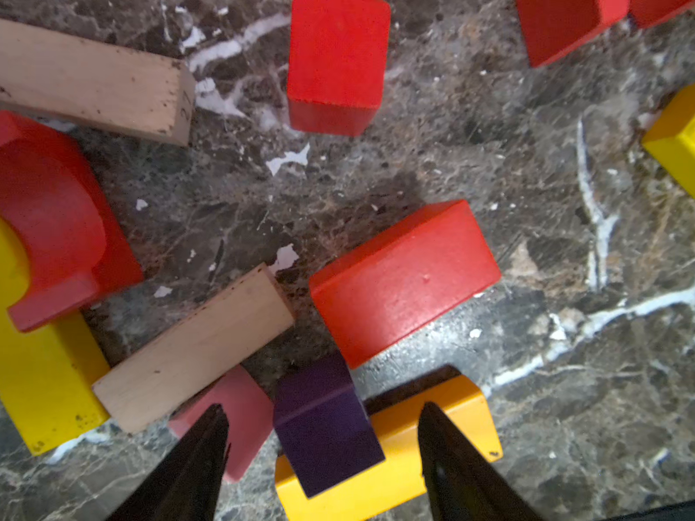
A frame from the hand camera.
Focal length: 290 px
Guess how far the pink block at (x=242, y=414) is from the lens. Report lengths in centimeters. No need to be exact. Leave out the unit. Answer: 11
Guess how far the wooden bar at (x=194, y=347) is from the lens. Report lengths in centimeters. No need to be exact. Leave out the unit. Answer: 10
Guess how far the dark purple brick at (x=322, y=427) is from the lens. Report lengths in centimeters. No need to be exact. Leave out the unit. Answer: 10
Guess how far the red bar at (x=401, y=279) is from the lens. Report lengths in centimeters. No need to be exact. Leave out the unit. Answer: 10
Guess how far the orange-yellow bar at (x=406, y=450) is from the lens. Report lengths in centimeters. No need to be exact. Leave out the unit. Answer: 12
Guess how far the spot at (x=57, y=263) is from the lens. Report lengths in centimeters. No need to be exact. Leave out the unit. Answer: 9
